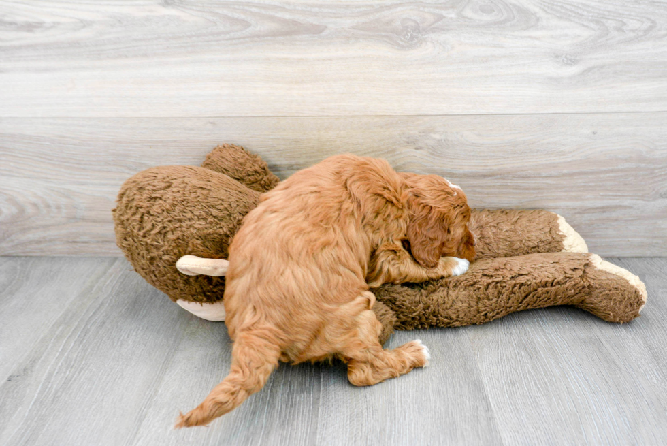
closer one (point (354,205), point (264,120)) ... point (354,205)
the brown plush toy located at (489,291) camera distance ... 0.72 metres
point (361,30) distance from lens ... 0.74 metres
point (354,205) ↔ the brown plush toy located at (489,291) distance ... 0.21 metres
point (413,197) depth estimate ... 0.69 metres
